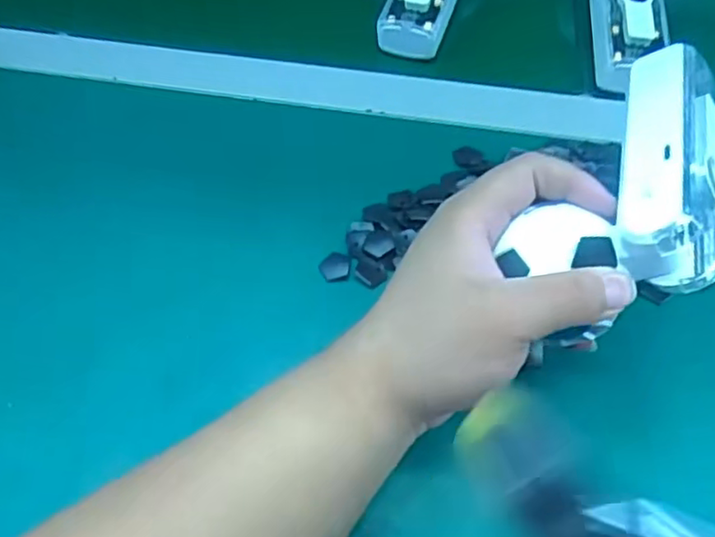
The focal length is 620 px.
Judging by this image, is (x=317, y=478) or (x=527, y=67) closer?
(x=317, y=478)

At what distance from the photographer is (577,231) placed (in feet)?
0.883

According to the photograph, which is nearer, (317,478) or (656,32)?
(317,478)

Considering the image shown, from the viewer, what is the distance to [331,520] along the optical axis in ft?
0.826

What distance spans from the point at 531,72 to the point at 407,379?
1.282 feet

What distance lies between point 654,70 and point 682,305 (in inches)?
5.64

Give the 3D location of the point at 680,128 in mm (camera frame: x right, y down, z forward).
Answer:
(133, -58, 262)

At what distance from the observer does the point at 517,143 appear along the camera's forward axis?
0.421 meters

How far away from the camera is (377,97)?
0.444m

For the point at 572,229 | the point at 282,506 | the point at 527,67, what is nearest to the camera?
the point at 282,506

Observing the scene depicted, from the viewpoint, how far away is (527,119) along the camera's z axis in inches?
16.89

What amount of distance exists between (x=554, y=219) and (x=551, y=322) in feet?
0.189

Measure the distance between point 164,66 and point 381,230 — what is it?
21.8 centimetres

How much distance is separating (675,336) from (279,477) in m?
0.240

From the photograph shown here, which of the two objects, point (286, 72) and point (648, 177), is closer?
point (648, 177)

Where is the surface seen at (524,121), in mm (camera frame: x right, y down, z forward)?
(114, -100, 429)

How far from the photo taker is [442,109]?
44.0 centimetres

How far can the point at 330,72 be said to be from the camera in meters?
0.459

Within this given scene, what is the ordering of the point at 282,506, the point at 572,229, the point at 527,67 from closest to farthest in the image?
the point at 282,506 → the point at 572,229 → the point at 527,67

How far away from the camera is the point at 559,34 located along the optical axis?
0.534m

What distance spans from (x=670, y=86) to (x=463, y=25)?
299 millimetres

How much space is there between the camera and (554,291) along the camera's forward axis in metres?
0.238

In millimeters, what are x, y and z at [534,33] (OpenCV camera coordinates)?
(151, -201, 538)
